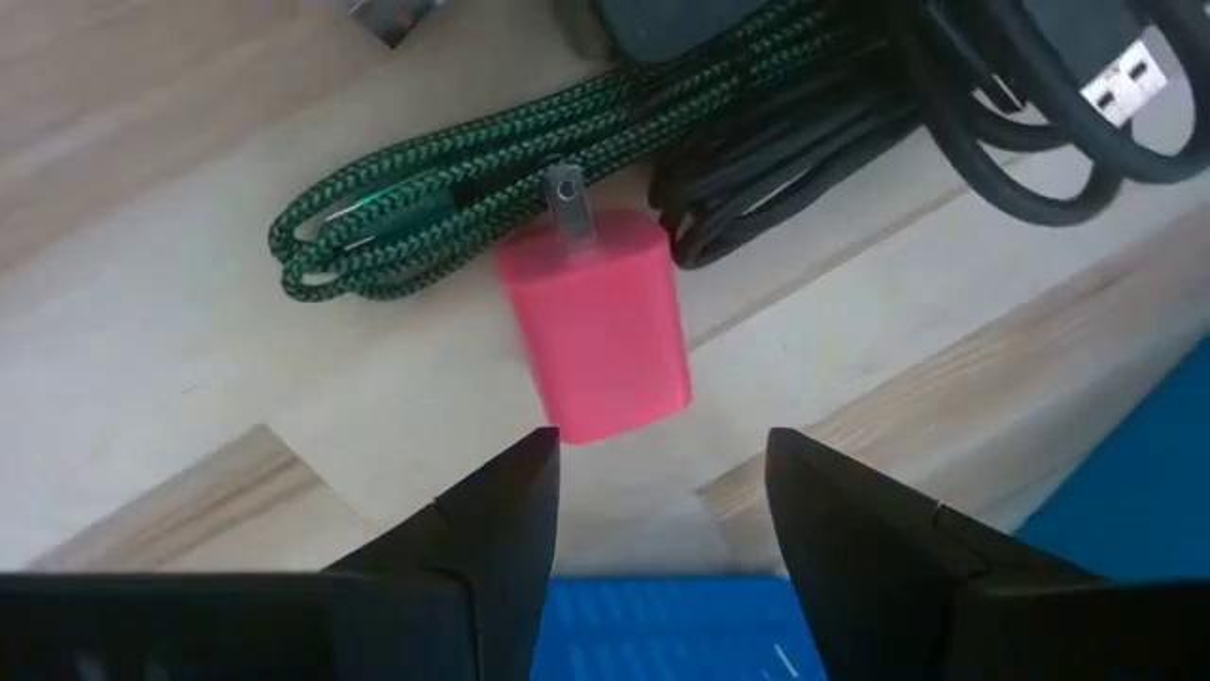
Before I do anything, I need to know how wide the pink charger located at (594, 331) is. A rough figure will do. About 32 mm.
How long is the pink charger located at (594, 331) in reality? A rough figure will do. About 55 mm.
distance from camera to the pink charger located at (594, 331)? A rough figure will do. About 118 mm.
